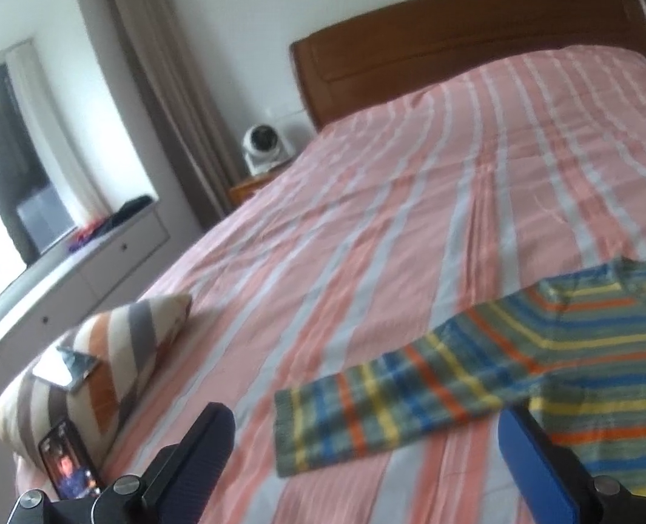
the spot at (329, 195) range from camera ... 0.89 m
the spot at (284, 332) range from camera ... 0.46 m
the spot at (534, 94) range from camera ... 1.07 m
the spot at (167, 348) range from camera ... 0.53 m
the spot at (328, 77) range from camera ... 1.70 m
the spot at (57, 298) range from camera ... 1.43 m
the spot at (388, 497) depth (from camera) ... 0.23 m
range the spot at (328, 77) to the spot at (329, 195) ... 1.12 m
